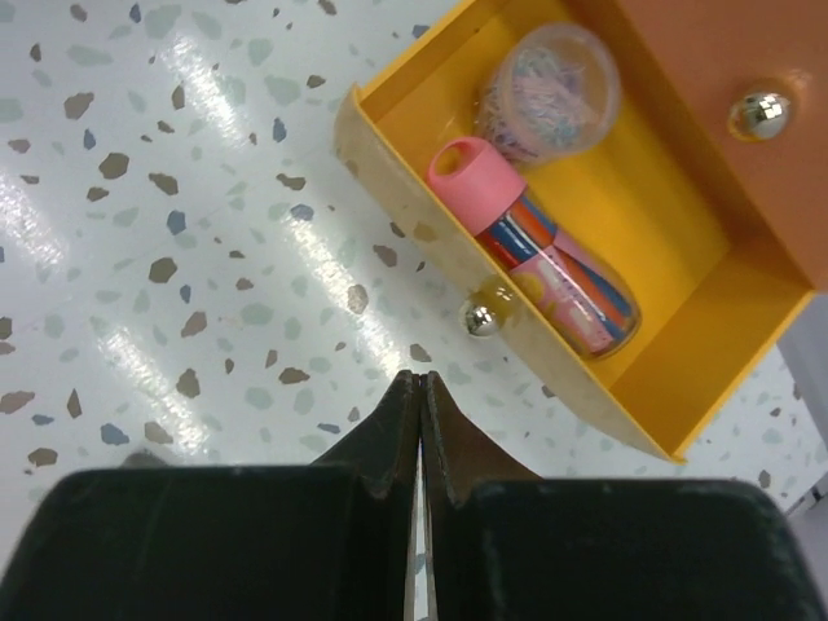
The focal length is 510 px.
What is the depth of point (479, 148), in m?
0.245
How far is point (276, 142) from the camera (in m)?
0.346
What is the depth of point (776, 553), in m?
0.030
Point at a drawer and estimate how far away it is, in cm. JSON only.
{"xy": [653, 199], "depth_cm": 31.3}
